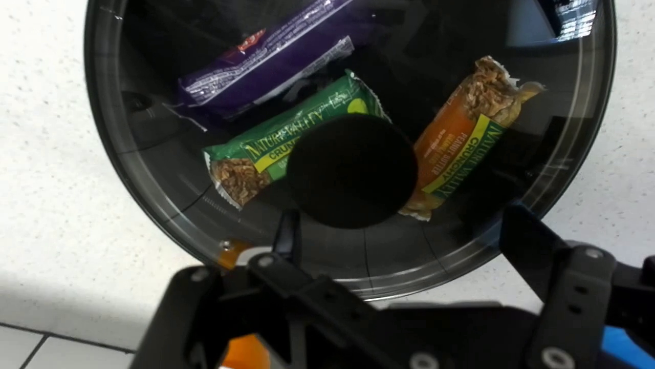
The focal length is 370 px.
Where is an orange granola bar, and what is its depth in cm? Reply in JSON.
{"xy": [455, 141], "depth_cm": 24.9}
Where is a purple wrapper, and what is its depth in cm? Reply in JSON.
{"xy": [271, 64], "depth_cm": 21.9}
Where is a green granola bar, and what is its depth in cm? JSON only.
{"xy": [279, 136], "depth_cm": 24.9}
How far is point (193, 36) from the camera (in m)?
0.24
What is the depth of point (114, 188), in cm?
30.4
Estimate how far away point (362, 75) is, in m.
0.25
